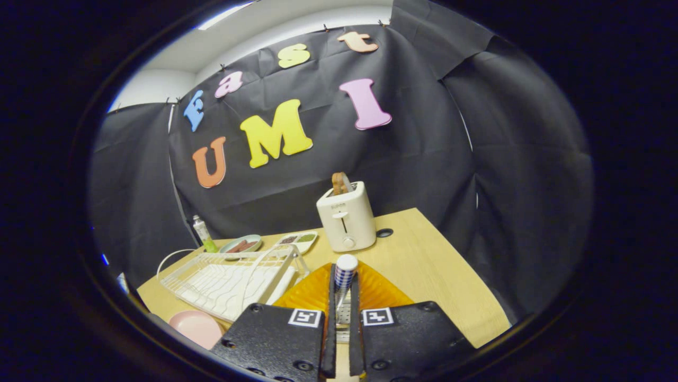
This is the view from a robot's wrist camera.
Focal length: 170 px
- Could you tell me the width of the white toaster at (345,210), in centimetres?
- about 12.6 centimetres
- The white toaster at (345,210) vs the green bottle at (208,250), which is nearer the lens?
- the white toaster
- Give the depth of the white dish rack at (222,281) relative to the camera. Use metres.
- about 0.312 metres
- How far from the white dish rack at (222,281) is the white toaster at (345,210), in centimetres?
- about 41.3 centimetres
